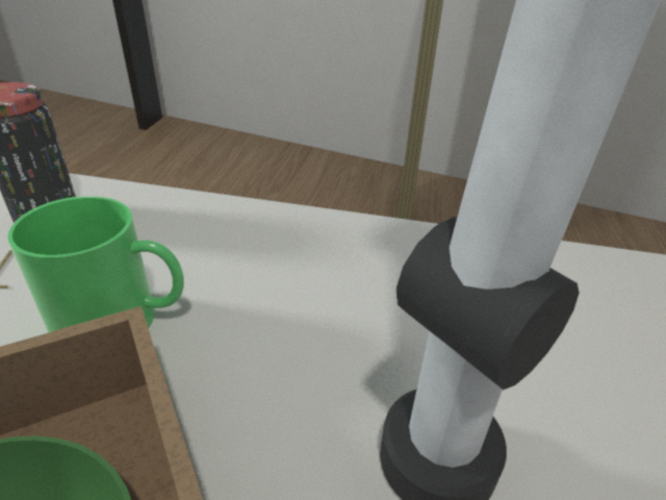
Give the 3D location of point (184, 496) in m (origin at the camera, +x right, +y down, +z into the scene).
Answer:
(-0.077, 0.128, 0.261)

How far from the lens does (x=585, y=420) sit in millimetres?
391

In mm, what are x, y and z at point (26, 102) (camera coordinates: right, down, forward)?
(-305, -147, 507)

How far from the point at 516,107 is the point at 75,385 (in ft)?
1.17

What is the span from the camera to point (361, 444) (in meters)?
0.37

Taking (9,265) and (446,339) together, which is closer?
(446,339)

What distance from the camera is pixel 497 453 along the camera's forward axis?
328 mm

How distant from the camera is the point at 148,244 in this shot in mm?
410

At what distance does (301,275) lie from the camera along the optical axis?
20.81 inches

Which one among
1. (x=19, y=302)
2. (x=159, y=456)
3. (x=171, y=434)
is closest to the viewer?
(x=171, y=434)

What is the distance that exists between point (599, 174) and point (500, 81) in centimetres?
253.9

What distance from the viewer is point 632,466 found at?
35.9cm

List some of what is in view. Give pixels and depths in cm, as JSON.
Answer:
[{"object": "mug", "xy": [90, 271], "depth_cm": 38.5}, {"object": "jar", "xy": [20, 145], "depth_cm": 51.8}]

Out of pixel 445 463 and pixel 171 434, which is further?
pixel 445 463

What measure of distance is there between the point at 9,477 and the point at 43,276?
0.454ft

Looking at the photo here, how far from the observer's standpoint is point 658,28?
1.99 m

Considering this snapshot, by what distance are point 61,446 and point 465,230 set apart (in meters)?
0.28

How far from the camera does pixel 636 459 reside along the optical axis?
0.36 m
